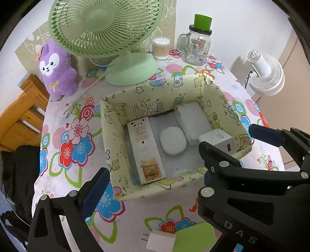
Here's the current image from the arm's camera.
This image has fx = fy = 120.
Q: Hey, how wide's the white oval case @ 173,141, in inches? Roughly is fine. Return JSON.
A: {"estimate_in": 2}
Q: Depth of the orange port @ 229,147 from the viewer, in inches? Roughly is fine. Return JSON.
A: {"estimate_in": 6}
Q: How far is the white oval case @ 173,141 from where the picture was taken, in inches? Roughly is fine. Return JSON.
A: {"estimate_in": 9}
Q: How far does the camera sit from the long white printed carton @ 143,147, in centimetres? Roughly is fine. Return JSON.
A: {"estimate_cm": 21}
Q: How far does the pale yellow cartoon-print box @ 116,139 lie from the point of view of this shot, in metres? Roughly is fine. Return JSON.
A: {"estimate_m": 0.17}
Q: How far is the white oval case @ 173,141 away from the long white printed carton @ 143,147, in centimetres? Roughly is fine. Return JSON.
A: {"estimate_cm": 5}
